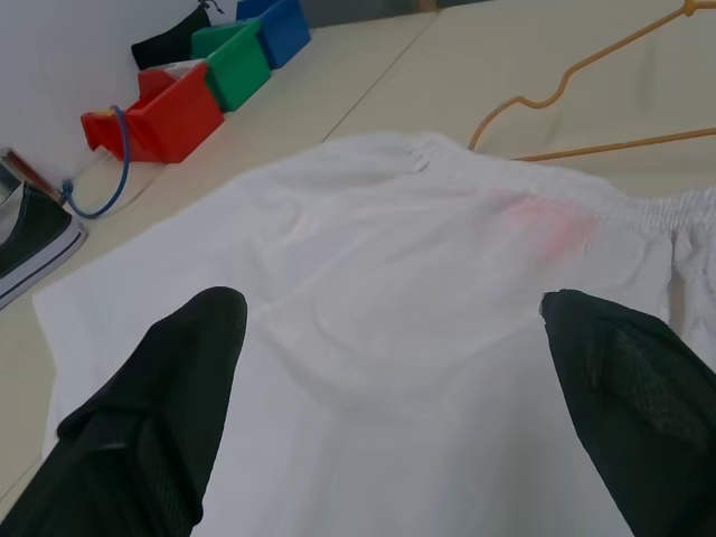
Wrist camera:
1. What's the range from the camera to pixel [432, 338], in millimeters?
I'd estimate 243 mm.
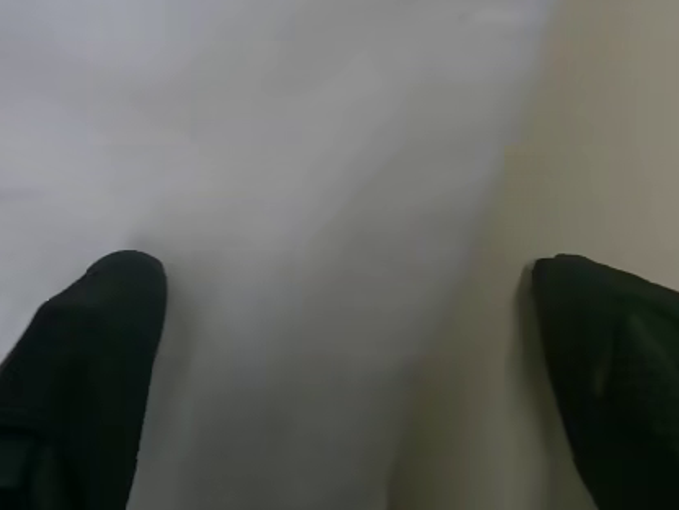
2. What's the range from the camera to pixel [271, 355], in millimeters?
I'd estimate 97 mm.
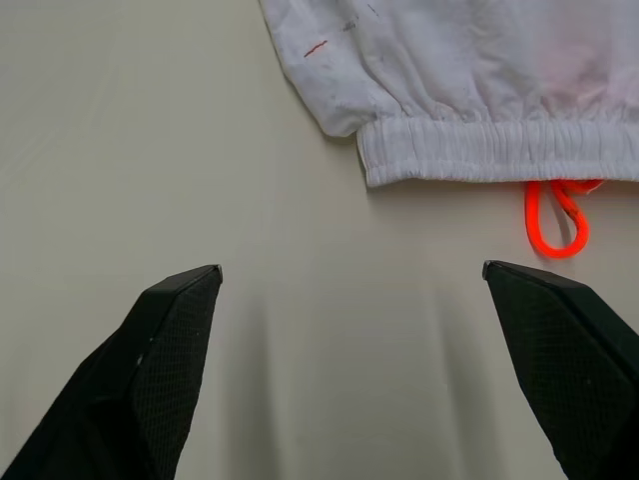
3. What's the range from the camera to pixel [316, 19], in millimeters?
I'd estimate 167 mm.
